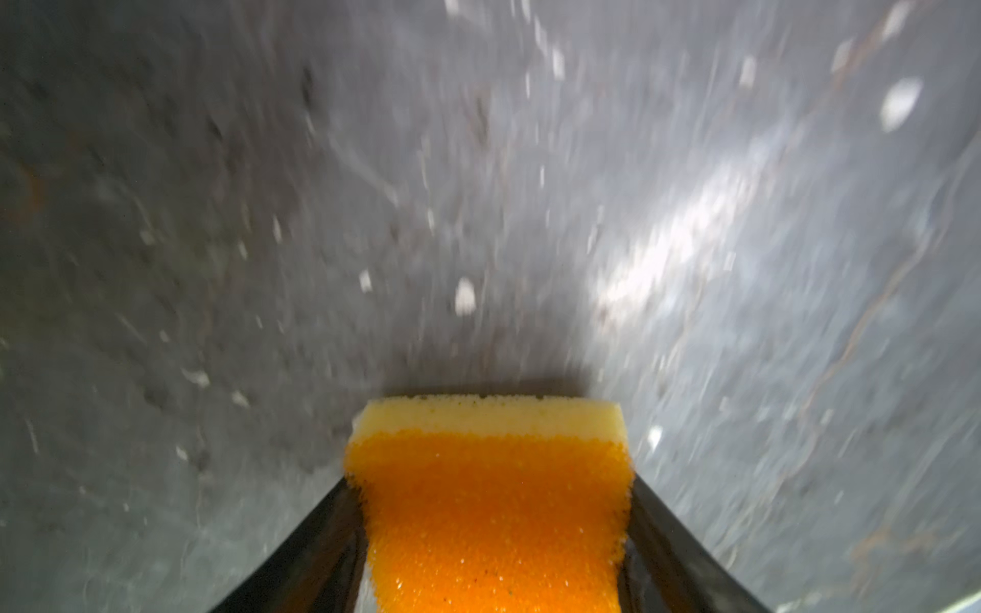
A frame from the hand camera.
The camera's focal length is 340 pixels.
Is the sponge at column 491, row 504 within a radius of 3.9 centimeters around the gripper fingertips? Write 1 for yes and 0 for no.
1

